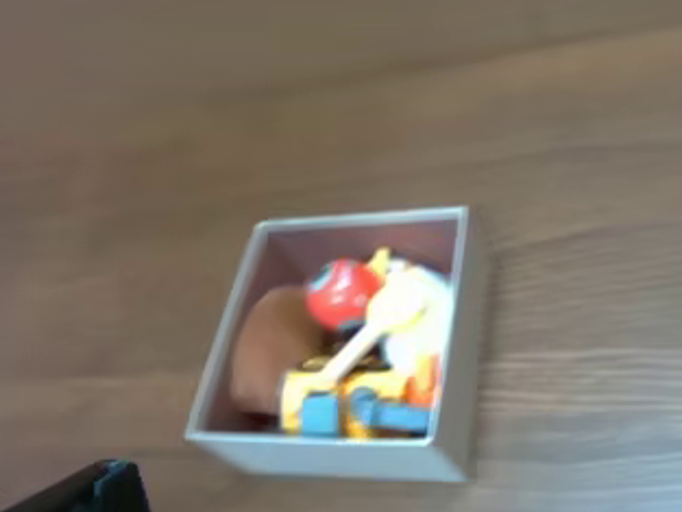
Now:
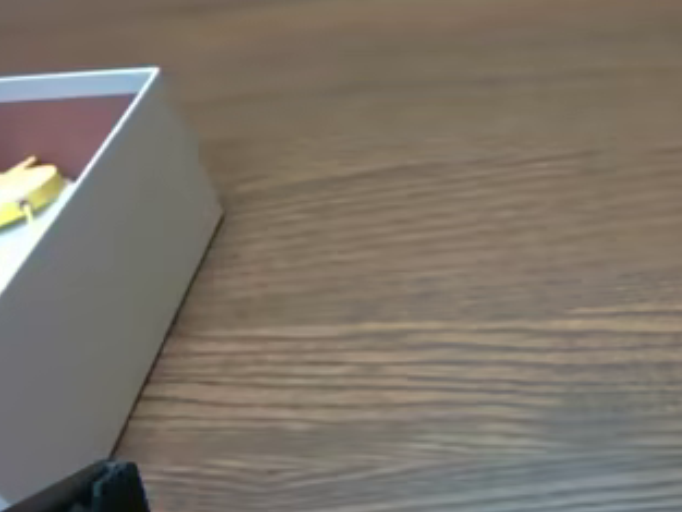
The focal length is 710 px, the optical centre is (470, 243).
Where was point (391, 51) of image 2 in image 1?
[577, 116]
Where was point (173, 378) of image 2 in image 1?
[491, 385]
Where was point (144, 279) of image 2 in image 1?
[473, 334]
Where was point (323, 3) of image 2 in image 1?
[515, 62]
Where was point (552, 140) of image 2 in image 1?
out of view
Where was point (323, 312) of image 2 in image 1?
[570, 342]
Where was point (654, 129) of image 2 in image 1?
out of view
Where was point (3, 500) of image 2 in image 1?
[449, 464]
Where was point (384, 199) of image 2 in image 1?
[593, 256]
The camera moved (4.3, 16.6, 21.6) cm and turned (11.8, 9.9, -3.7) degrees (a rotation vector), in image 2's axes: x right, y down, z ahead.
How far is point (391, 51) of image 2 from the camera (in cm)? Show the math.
Same point in image 1: (577, 116)
Lens distortion: small
Without the rotation = (577, 116) rotated by (-11.8, -9.9, 3.7) degrees = (456, 267)
Parallax in y = 267 - 51 = 216 px
Pixels from centre = 267 - 243 = 24 px
Depth = (focal length * move down - pixels from centre * move ahead) / parallax = (710 * 16.6 - 24 * 21.6) / 216 = (11786 - 518.4) / 216 = 11267.6 / 216 = 52.2 cm
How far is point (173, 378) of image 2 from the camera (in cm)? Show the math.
Same point in image 1: (491, 385)
Lens distortion: small
Without the rotation = (491, 385) rotated by (-11.8, -9.9, 3.7) degrees = (350, 546)
Parallax in x = 350 - 173 = 177 px
Pixels from centre = 350 - 470 = -120 px
Depth = (focal length * move right - pixels from centre * move ahead) / parallax = (710 * 4.3 - (-120) * 21.6) / 177 = (3053 - (-2592)) / 177 = 5645 / 177 = 31.9 cm
